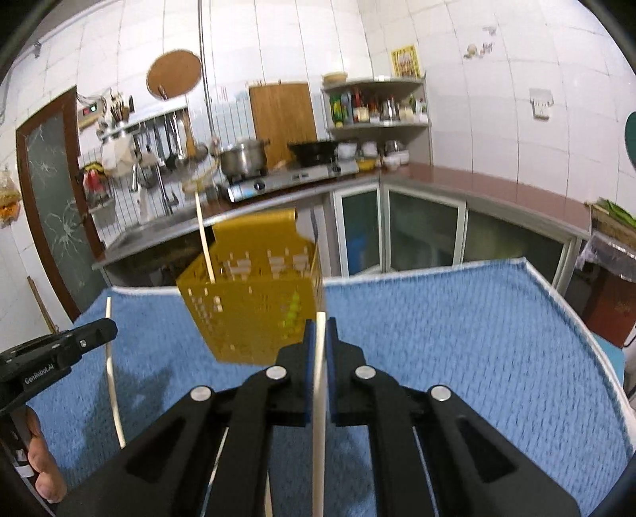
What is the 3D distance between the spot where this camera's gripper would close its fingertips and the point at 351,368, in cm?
5.2

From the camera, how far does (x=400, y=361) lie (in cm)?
26.2

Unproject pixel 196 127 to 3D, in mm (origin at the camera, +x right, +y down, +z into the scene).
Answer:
(-747, -821, 1193)

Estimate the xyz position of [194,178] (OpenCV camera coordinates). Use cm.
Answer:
(-76.1, -51.0, 130.9)

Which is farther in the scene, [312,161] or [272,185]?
[312,161]

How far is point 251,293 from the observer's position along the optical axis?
0.23 meters

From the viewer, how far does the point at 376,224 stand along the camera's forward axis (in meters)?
1.41

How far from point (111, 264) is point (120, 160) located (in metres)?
0.60

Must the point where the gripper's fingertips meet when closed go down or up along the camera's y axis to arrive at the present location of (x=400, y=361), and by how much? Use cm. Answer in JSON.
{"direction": "down", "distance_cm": 8.2}

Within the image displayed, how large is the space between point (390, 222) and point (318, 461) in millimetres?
1378

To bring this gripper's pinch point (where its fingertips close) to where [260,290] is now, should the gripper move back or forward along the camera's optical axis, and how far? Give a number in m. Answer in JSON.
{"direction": "forward", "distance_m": 0.096}

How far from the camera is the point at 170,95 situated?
102.0cm

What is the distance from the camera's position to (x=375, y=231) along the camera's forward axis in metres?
1.42

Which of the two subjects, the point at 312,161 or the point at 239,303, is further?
the point at 312,161

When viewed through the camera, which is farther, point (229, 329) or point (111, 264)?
point (111, 264)

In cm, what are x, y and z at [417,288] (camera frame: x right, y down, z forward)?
(16.3, 4.4, 37.8)

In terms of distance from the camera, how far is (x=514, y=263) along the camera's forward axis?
0.37 metres

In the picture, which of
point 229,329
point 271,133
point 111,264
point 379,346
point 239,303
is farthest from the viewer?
point 271,133

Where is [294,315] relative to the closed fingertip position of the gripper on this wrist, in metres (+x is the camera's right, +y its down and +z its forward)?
(-0.025, 0.016, 0.108)

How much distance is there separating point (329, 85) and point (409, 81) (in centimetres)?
55.7

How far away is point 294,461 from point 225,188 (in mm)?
1100

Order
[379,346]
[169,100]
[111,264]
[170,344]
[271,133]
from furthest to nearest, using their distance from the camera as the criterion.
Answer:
[271,133]
[169,100]
[111,264]
[170,344]
[379,346]

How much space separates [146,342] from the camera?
325mm

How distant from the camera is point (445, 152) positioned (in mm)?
1385

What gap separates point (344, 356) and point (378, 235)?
141.6 cm

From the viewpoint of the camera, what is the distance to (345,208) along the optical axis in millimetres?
1263

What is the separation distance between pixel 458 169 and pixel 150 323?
171.8 cm
